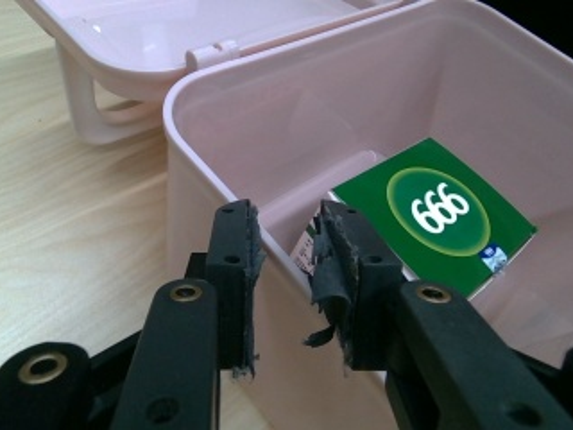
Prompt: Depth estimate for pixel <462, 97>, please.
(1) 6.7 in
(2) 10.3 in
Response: (2) 10.3 in

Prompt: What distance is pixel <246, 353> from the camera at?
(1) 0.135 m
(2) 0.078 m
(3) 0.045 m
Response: (2) 0.078 m

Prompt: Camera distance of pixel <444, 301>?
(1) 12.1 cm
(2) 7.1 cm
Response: (2) 7.1 cm

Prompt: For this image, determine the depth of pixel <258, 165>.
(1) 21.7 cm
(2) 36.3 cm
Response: (1) 21.7 cm

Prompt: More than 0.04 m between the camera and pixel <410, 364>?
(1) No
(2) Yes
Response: (2) Yes

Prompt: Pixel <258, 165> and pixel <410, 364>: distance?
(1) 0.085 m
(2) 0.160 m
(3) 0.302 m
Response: (2) 0.160 m

